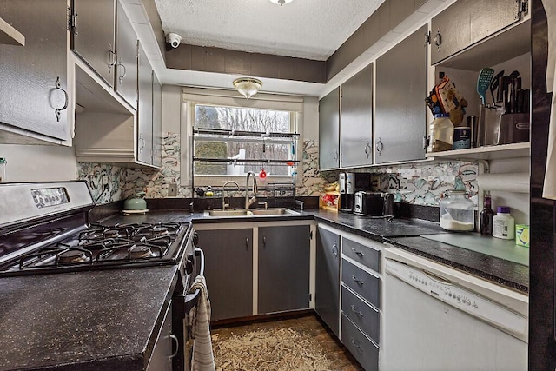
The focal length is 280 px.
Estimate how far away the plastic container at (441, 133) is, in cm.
147.4
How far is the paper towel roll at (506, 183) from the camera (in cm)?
147.8
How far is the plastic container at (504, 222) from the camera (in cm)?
147.6
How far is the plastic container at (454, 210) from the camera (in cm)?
171.8
